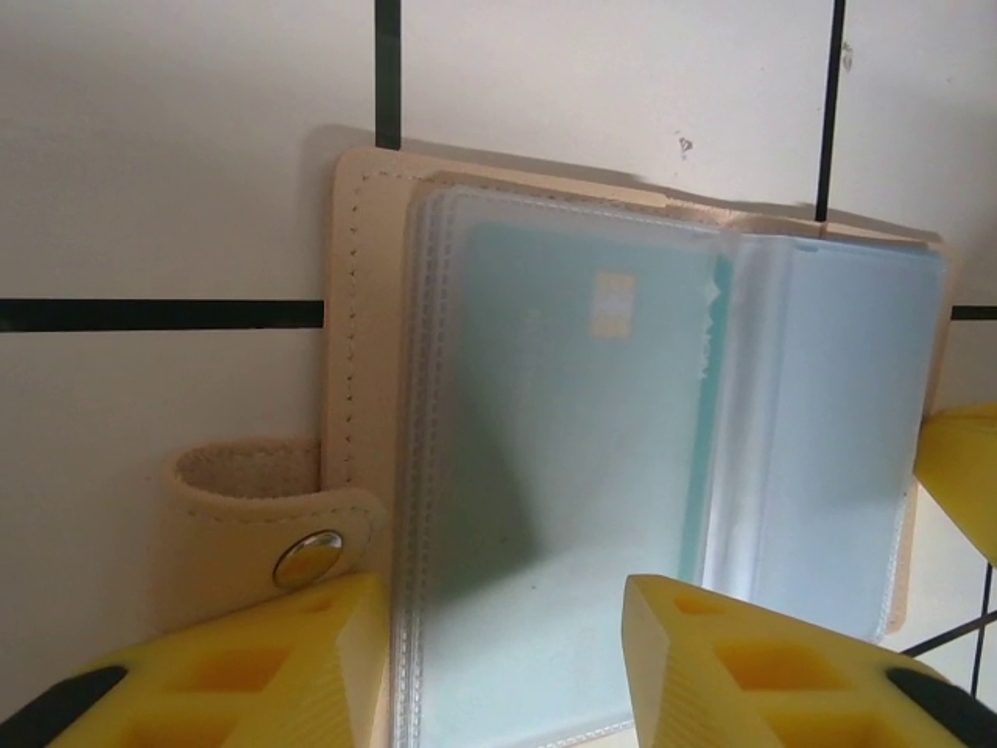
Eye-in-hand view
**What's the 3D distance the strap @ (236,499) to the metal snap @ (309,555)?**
0.5 inches

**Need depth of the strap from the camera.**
3.2 inches

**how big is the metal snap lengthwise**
0.4 inches

